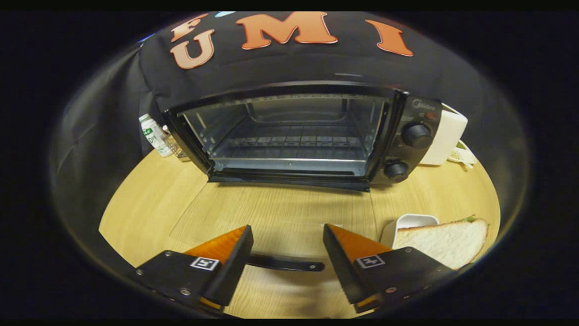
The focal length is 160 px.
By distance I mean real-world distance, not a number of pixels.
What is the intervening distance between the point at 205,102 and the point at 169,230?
285 mm

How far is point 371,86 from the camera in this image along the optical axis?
0.409 ft

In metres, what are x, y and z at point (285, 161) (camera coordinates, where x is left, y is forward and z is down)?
(0.006, 0.273, -0.002)

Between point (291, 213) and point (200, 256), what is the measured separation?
172mm

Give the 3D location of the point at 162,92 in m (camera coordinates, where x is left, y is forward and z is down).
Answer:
(0.747, 0.661, -0.499)

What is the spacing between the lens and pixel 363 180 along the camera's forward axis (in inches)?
9.02

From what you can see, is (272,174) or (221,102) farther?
(272,174)

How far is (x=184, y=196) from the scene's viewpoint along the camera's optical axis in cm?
30.0

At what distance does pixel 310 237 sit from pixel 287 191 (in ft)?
0.318

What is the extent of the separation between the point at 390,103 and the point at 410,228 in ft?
0.644

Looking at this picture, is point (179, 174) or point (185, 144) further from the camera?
point (179, 174)

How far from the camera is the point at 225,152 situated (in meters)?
0.321

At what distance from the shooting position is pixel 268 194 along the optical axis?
0.884 ft

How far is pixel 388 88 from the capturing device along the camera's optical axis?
120mm

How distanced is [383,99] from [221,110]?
0.952ft

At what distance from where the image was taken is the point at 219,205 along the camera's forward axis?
10.54 inches

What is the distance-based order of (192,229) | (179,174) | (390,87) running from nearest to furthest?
(390,87) < (192,229) < (179,174)

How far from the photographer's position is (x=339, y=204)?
234 millimetres

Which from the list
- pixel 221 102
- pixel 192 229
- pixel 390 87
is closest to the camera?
pixel 390 87

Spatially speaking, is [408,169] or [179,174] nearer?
[408,169]

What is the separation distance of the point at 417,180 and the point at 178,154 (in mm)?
594

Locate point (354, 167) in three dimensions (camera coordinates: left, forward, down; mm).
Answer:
(-100, 240, 7)

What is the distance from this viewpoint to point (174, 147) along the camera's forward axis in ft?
1.404
